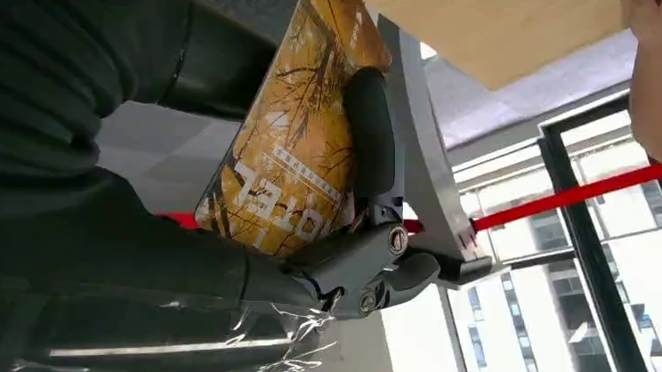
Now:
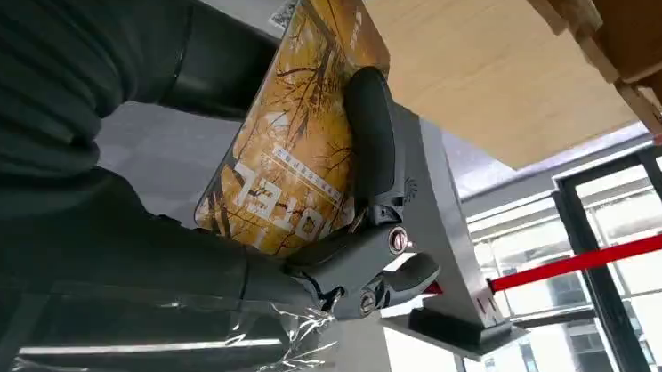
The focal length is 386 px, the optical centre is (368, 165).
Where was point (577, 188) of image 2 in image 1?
[563, 135]
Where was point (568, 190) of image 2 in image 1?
[553, 137]
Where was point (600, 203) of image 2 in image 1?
[584, 151]
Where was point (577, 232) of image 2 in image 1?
[561, 179]
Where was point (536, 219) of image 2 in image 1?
[521, 168]
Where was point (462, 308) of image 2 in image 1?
[444, 245]
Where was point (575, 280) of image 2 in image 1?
[559, 228]
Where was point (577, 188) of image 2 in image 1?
[562, 135]
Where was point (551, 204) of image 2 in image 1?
[536, 152]
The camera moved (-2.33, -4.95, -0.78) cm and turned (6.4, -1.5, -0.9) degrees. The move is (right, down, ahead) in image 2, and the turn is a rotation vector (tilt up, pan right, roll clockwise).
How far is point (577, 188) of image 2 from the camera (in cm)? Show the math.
In image 1: (563, 135)
Lens distortion: small
Without the rotation = (563, 135) rotated by (-6.4, 1.5, 0.9) degrees = (576, 181)
Shift in y = 181 - 188 = -7 px, too small to triangulate
Estimated depth ≈ 331.9 cm
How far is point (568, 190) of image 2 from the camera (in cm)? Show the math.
In image 1: (553, 137)
Lens distortion: small
Without the rotation = (553, 137) rotated by (-6.4, 1.5, 0.9) degrees = (565, 183)
Shift in y = 183 - 190 = -7 px, too small to triangulate
Estimated depth ≈ 327.1 cm
